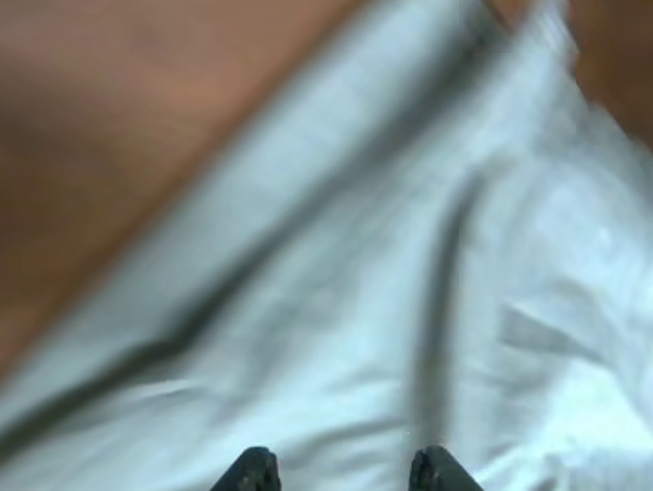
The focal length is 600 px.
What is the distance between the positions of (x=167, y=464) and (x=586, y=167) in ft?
0.725

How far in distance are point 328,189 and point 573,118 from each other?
13.0 centimetres

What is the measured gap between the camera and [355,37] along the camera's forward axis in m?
0.252

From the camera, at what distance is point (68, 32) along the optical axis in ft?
0.713

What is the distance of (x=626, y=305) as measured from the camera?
26.8 cm

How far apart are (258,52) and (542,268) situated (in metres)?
0.150

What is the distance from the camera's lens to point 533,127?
0.271m

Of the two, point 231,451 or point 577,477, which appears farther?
point 577,477

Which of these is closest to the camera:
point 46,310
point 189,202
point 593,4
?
point 46,310

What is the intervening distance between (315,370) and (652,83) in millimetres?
228

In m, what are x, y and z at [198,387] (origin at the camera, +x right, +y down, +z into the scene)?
(-0.044, 0.049, 0.206)

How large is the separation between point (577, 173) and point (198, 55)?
175 mm

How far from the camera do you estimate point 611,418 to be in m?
0.254

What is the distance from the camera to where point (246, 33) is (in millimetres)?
238

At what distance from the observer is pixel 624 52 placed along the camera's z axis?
297mm

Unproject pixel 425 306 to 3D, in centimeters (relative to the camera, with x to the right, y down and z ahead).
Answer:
(4.0, 2.5, 23.7)

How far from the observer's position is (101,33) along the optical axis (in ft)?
0.725

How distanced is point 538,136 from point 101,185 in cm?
18.8

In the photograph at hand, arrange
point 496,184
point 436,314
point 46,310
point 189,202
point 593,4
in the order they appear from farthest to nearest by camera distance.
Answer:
1. point 593,4
2. point 496,184
3. point 436,314
4. point 189,202
5. point 46,310

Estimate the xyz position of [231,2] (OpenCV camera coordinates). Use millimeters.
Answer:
(-37, -95, 238)

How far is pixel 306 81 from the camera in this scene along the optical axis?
241 millimetres

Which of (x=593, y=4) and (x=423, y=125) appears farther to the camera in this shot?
(x=593, y=4)

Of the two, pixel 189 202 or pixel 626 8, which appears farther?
pixel 626 8
